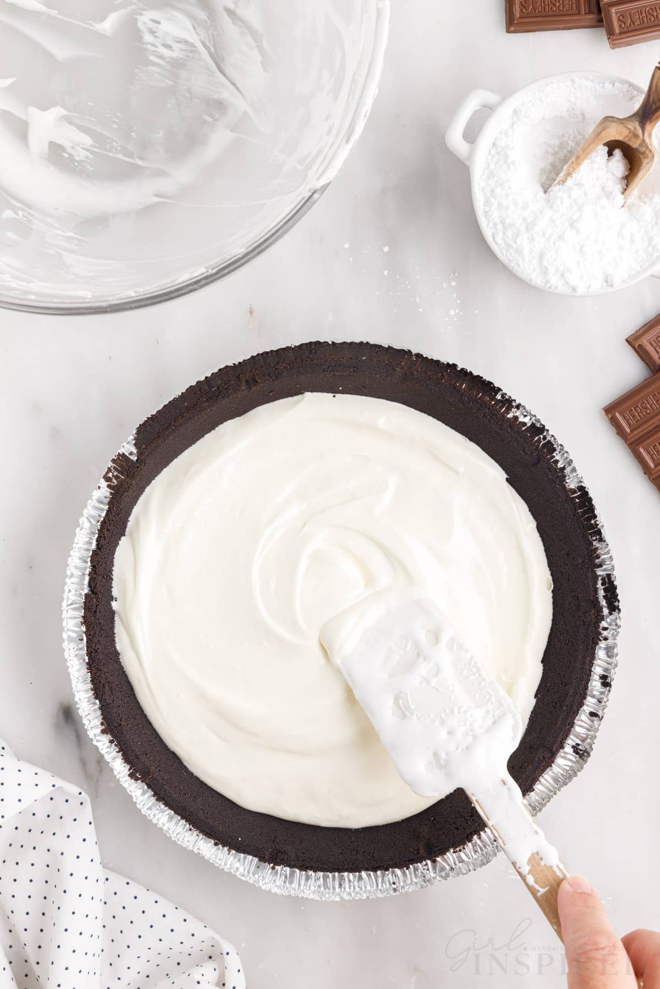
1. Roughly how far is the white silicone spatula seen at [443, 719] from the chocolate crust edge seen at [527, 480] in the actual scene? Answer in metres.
0.114 metres
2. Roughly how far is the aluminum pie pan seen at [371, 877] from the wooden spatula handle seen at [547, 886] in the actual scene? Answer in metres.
0.086 metres
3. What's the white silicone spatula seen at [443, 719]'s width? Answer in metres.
0.051 metres
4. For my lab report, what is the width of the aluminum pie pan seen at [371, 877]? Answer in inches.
8.8 inches
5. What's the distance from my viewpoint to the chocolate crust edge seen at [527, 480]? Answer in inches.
20.5 inches
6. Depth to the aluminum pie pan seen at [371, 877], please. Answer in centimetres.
50.5 centimetres
